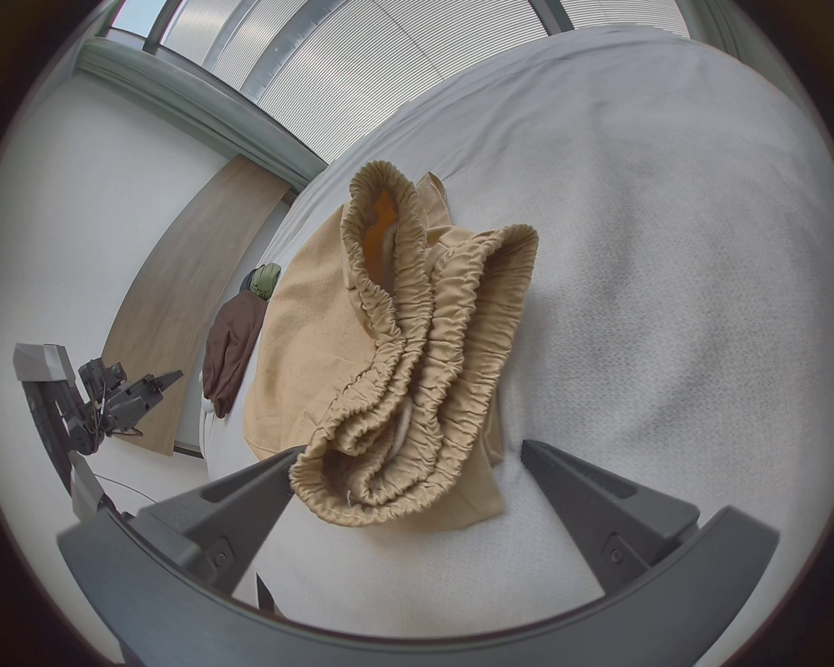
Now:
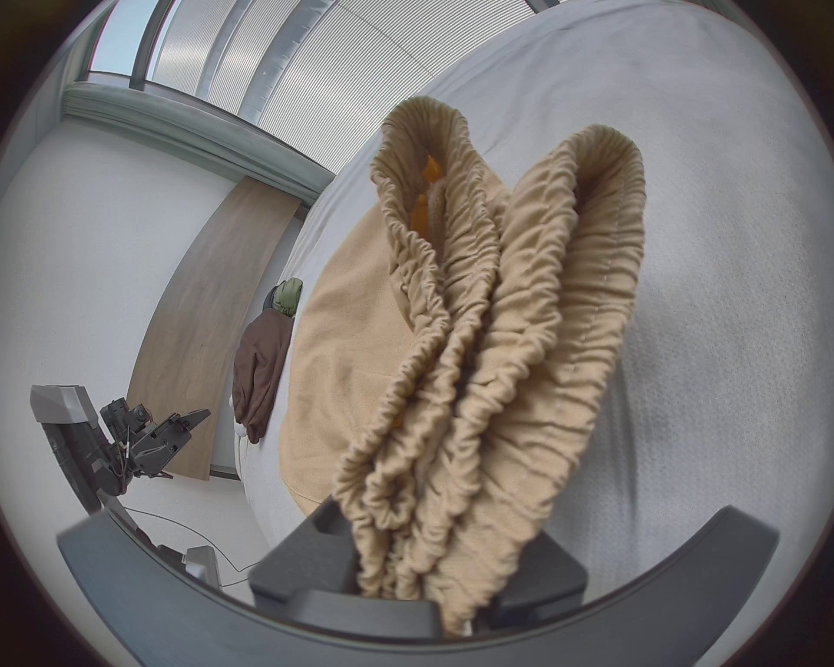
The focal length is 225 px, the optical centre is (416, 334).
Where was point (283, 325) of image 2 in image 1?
[258, 307]
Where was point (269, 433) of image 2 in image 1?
[236, 406]
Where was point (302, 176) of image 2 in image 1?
[294, 162]
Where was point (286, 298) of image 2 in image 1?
[263, 282]
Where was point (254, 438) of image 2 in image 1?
[220, 413]
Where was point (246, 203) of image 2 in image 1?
[236, 182]
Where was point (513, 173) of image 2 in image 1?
[461, 200]
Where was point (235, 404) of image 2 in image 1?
[205, 379]
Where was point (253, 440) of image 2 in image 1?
[219, 415]
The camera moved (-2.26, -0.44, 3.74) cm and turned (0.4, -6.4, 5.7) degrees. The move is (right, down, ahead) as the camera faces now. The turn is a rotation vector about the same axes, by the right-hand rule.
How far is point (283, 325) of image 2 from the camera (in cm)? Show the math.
Same point in image 1: (258, 307)
Lens distortion: too large to triangulate
Depth by eye ≈ 46.6 cm
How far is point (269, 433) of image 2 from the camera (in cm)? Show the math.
Same point in image 1: (236, 406)
Lens distortion: too large to triangulate
Depth by eye ≈ 35.4 cm
